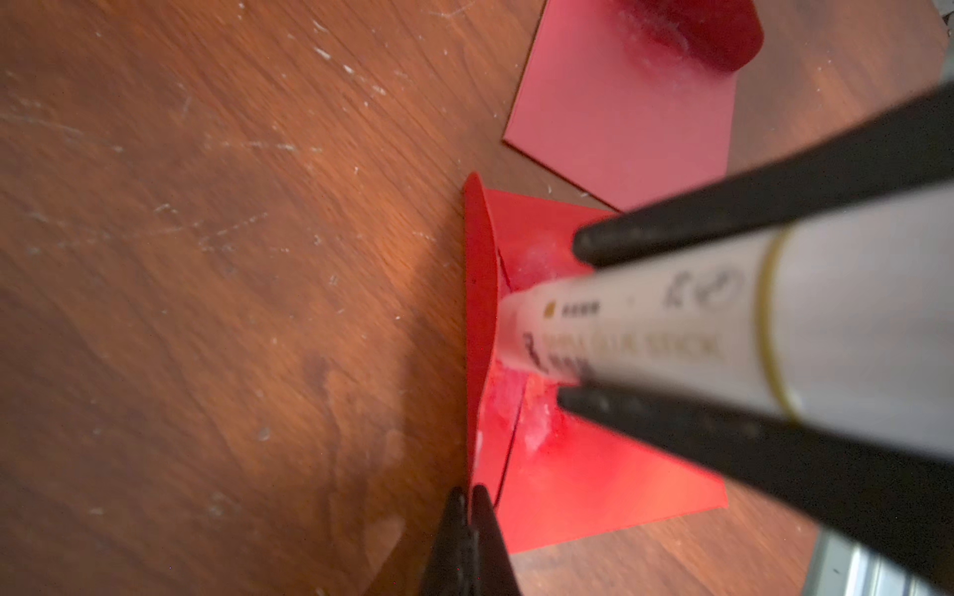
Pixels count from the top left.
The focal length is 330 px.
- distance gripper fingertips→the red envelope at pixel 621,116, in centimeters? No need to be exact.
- 15 centimeters
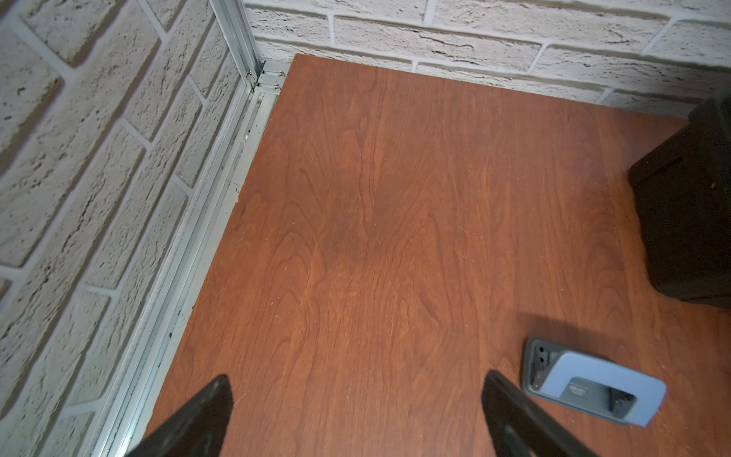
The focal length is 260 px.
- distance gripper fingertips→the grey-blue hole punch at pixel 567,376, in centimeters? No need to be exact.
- 27 centimeters
